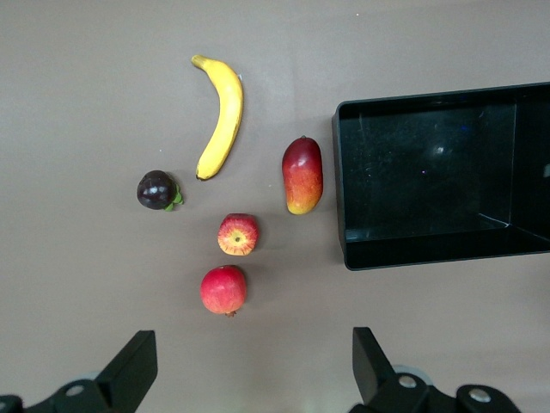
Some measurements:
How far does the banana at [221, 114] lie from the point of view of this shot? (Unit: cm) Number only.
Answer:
50
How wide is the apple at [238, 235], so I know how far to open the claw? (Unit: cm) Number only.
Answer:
6
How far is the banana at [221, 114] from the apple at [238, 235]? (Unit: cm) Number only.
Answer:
18
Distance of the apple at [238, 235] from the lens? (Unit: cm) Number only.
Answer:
52
